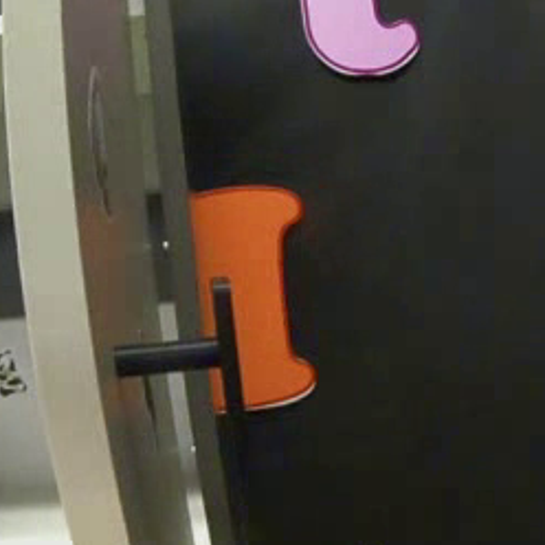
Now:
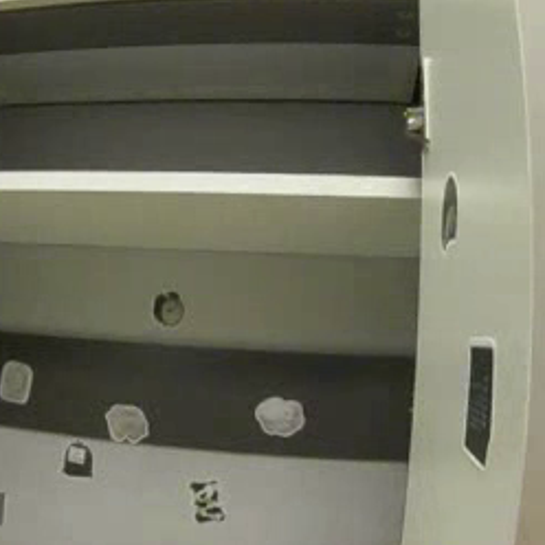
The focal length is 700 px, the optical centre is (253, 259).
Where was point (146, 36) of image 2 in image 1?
out of view
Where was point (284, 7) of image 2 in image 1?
out of view
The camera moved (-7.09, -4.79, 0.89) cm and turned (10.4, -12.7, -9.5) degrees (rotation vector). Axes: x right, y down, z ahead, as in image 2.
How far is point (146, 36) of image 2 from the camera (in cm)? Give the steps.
Same point in image 1: out of view, so can't triangulate
Depth by eye ≈ 47.5 cm
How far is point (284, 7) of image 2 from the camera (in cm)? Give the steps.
Same point in image 1: out of view, so can't triangulate
Depth by eye ≈ 42.1 cm
